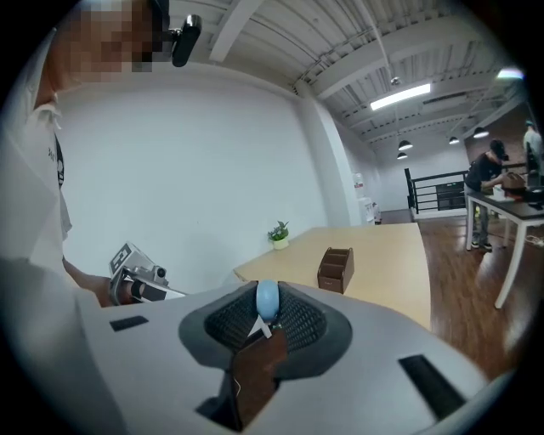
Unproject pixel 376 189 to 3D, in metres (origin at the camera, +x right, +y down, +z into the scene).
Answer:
(3.698, -0.984, 3.764)

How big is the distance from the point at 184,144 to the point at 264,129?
791 millimetres

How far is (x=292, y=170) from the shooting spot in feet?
4.408

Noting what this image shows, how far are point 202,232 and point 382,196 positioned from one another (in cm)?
635.3

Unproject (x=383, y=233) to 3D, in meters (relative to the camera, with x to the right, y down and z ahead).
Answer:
(0.765, 0.113, 0.710)

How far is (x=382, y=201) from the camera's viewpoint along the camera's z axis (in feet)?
14.295

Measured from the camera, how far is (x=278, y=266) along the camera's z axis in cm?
75.9

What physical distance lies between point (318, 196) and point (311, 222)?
0.376 meters

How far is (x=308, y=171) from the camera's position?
1.522 metres

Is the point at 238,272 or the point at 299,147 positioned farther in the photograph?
the point at 299,147

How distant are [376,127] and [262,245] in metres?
5.426

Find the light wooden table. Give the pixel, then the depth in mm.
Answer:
[382,259], 471 mm

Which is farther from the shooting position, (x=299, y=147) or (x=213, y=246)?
(x=299, y=147)

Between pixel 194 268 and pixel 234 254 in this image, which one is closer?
pixel 194 268

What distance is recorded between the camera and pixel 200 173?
0.787 m

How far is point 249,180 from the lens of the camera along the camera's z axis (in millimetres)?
1017

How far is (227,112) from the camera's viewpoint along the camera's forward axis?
36.17 inches

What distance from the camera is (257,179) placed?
1.067m
